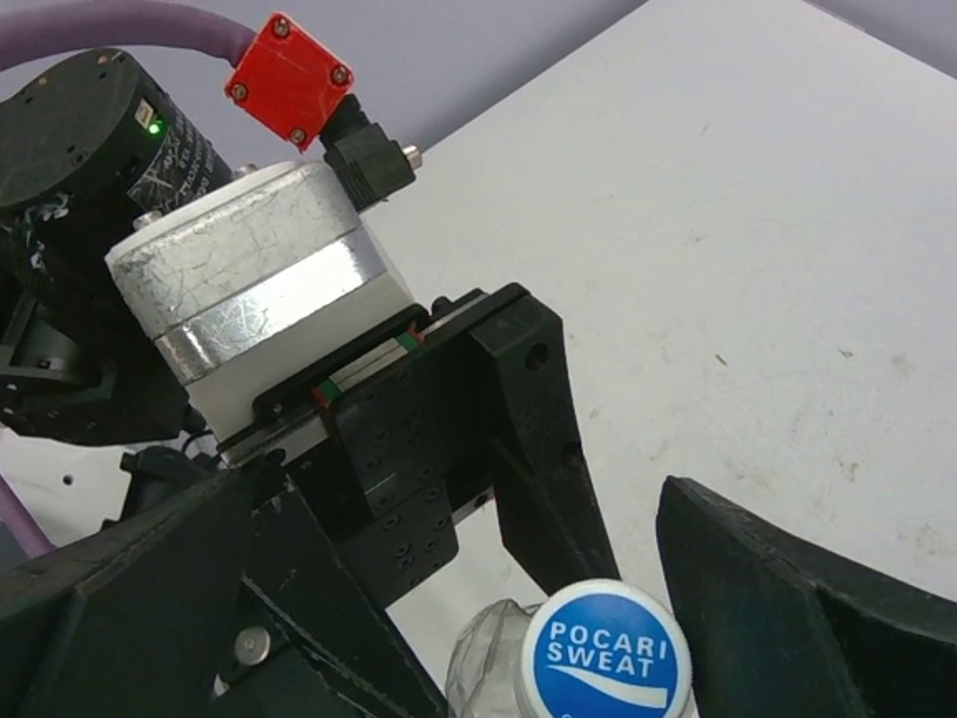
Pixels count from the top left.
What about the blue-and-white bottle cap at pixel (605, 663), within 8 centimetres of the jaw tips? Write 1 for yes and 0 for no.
1
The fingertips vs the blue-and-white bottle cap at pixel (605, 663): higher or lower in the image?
higher
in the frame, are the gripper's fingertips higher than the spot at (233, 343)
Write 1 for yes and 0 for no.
0
